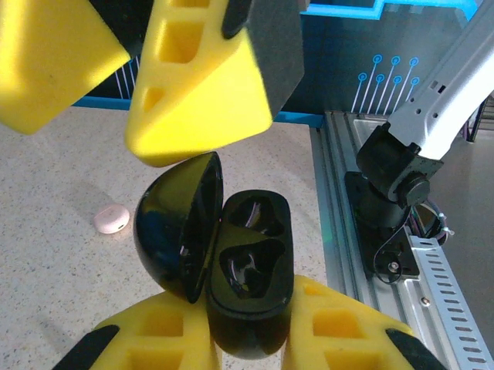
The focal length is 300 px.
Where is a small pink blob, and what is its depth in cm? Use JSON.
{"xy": [113, 220], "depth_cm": 41.6}
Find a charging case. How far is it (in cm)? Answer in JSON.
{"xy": [251, 269], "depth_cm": 7.5}
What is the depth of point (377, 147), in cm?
36.6
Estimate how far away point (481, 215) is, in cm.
47.9
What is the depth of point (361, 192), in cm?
49.4
